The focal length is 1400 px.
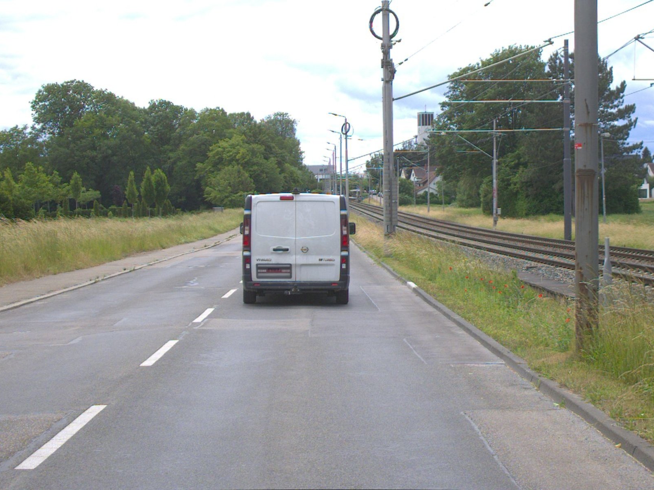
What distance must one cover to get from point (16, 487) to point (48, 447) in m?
1.40

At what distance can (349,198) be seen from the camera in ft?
76.0

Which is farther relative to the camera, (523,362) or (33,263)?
(33,263)

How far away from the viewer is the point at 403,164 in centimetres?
4667

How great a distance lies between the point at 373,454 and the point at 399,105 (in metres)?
38.1

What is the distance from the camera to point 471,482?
324 inches

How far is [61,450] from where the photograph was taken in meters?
9.34

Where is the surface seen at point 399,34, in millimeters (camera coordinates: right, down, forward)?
(2433, -6993, 46701)

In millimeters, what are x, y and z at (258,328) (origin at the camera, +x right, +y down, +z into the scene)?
(-929, 1141, 19181)

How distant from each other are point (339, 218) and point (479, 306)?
2698mm

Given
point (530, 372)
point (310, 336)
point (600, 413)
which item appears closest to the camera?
point (600, 413)

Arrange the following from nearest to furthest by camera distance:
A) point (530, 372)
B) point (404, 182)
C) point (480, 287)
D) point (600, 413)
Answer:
point (600, 413), point (530, 372), point (480, 287), point (404, 182)

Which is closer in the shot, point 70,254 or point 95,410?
point 95,410

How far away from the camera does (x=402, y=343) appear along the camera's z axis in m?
17.3

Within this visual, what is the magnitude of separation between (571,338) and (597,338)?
181 cm

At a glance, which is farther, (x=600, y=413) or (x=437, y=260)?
(x=437, y=260)

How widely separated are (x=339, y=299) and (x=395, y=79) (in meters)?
23.8

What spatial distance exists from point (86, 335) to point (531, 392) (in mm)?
8524

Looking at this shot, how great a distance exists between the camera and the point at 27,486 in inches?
315

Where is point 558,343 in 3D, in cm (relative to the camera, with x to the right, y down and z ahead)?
(255, 108, 1542)

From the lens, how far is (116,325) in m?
20.4

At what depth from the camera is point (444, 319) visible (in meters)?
20.9

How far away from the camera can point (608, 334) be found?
12842 mm
